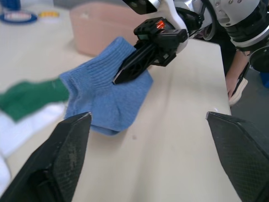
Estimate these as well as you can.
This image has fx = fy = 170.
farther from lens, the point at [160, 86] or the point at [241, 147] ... the point at [160, 86]
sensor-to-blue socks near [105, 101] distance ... 20cm
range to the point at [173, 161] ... 23cm
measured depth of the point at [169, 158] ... 23cm
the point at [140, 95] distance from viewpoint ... 22cm
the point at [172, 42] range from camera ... 21cm
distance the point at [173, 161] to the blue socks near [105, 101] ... 13cm
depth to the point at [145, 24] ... 23cm
